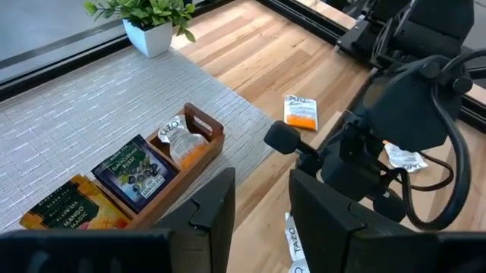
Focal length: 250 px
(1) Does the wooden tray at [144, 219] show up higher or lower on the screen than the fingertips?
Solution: Lower
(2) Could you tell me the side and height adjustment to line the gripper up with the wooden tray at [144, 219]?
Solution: 12.7 centimetres to the left / 13.0 centimetres down
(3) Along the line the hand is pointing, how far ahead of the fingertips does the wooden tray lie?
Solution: About 13.8 centimetres
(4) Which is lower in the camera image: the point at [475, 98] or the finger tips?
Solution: The finger tips
